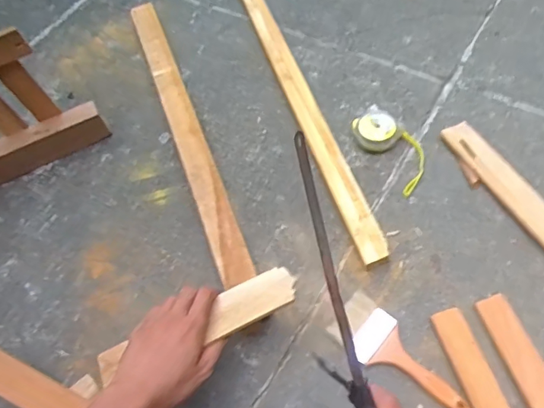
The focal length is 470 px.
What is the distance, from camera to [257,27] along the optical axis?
95.7 centimetres

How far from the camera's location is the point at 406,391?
0.55m

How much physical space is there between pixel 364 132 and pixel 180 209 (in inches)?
12.35

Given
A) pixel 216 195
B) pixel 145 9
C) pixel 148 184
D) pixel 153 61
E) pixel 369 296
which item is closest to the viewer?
pixel 369 296

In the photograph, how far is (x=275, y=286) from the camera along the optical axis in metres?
0.54

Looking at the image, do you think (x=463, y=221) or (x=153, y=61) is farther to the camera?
(x=153, y=61)

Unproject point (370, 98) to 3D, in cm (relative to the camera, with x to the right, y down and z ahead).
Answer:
(17.4, -18.7, 81.8)

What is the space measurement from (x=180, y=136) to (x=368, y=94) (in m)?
0.33

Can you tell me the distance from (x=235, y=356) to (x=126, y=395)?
0.601 ft

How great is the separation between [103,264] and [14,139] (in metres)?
0.29

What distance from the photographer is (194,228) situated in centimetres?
71.9

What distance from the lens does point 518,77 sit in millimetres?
788

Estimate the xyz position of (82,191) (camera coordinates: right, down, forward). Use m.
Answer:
(-0.314, -0.020, 0.809)

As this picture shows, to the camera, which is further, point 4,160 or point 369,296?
point 4,160

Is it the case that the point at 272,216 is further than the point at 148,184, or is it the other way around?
the point at 148,184

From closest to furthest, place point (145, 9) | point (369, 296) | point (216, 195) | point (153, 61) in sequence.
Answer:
point (369, 296), point (216, 195), point (153, 61), point (145, 9)

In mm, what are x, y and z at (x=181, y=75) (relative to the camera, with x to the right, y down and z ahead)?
(-172, -247, 915)

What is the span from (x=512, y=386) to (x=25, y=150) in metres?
0.82

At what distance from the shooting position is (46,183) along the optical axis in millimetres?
832

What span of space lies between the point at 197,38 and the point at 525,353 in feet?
2.72

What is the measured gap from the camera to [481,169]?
685mm

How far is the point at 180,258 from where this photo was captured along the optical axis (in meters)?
0.70

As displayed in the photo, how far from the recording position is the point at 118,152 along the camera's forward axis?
849mm
